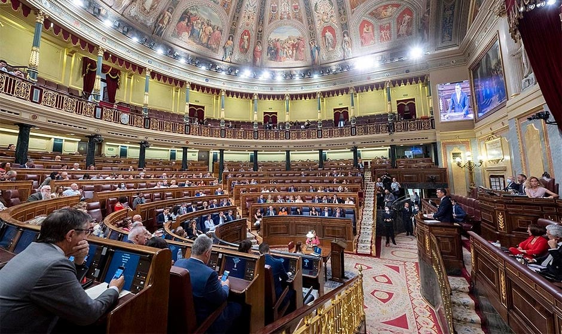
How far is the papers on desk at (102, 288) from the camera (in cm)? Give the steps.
Opposite edges: (86, 294), (130, 291)
Real size ≈ 26.7 cm
Size in the image = √((130 − 86)² + (294 − 291)²) = 44 px
Focal length ≈ 230 px
Depth = focal length × real size / size in the image = 230 × 26.7 / 44 = 139.6 cm
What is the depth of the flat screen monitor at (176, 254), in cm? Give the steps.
Opposite edges: (168, 244), (174, 262)
Real size ≈ 24.8 cm
Size in the image = √((174 − 168)² + (262 − 244)²) = 19 px
Depth = focal length × real size / size in the image = 230 × 24.8 / 19 = 300.2 cm
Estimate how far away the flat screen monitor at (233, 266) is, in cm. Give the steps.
Opposite edges: (224, 266), (245, 270)
Real size ≈ 25.4 cm
Size in the image = √((245 − 224)² + (270 − 266)²) = 21 px
Depth = focal length × real size / size in the image = 230 × 25.4 / 21 = 278.2 cm
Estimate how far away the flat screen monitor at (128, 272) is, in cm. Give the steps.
Opposite edges: (135, 253), (124, 289)
Real size ≈ 27.2 cm
Size in the image = √((135 − 124)² + (289 − 253)²) = 38 px
Depth = focal length × real size / size in the image = 230 × 27.2 / 38 = 164.6 cm
